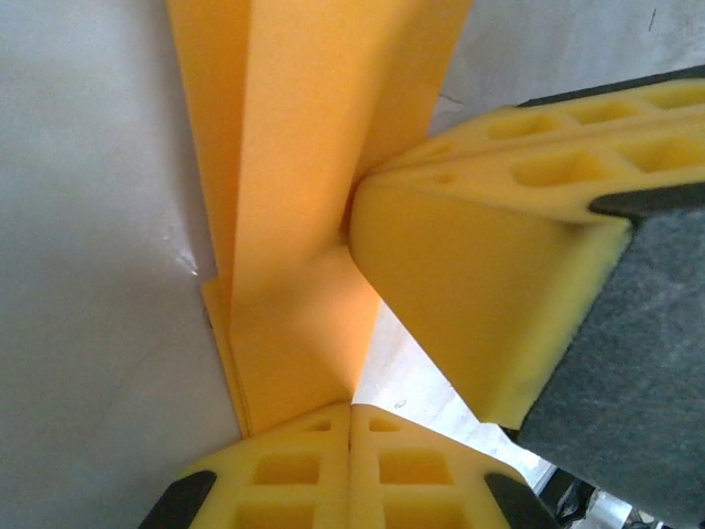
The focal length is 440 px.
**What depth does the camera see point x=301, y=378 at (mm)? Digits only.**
78

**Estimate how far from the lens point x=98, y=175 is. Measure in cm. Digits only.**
4.8

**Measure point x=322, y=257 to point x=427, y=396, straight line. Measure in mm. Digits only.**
65

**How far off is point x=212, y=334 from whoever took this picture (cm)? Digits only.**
6.5

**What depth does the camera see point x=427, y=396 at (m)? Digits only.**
0.117

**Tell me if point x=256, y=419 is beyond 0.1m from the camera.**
no

